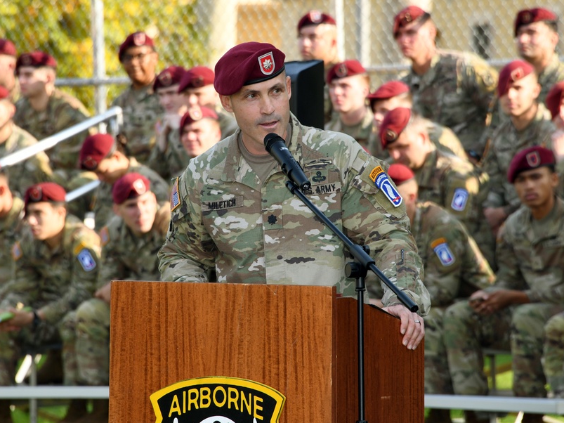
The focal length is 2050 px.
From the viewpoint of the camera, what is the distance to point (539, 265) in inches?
432

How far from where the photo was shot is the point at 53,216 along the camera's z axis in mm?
12737

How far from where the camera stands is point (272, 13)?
65.7ft

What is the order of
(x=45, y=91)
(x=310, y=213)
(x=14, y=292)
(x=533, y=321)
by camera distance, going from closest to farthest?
(x=310, y=213) < (x=533, y=321) < (x=14, y=292) < (x=45, y=91)

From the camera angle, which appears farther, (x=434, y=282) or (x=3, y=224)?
(x=3, y=224)

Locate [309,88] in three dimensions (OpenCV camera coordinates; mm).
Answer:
(96, -433, 7199)

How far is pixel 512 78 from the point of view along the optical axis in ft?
39.8

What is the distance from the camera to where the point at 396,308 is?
4937mm

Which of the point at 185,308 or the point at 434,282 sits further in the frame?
the point at 434,282

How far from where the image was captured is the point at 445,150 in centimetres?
1244

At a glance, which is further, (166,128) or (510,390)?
(166,128)

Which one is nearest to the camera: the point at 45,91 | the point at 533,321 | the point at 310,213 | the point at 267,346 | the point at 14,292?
the point at 267,346

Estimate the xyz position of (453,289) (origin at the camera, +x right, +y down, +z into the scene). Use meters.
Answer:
(0.94, 0.43, 11.26)

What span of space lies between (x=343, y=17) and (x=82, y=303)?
3.49 metres

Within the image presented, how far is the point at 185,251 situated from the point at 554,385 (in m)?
4.52

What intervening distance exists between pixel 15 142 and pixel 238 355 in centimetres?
1081

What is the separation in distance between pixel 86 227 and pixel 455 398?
3.71m

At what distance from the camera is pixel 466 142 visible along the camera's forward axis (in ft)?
45.4

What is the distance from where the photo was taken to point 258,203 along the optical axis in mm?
5734

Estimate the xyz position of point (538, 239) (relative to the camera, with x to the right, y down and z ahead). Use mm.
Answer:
(1365, 151, 10912)

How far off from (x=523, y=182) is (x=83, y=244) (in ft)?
10.5

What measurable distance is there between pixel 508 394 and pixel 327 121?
335 centimetres

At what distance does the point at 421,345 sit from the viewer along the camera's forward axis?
516 cm
